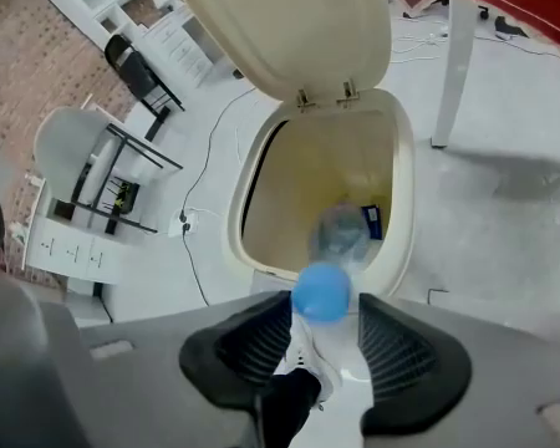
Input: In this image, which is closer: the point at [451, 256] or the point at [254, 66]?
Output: point at [254, 66]
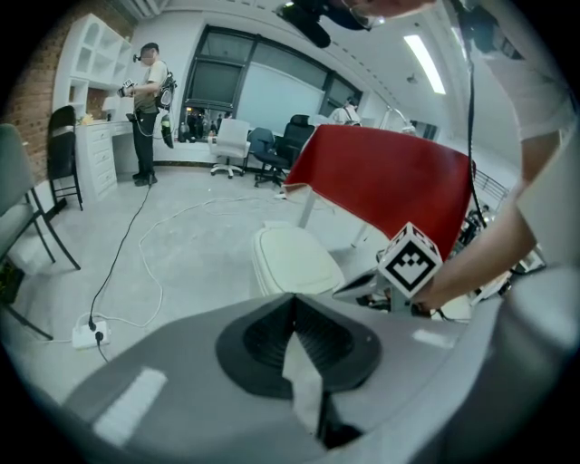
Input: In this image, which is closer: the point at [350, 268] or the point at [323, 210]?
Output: point at [350, 268]
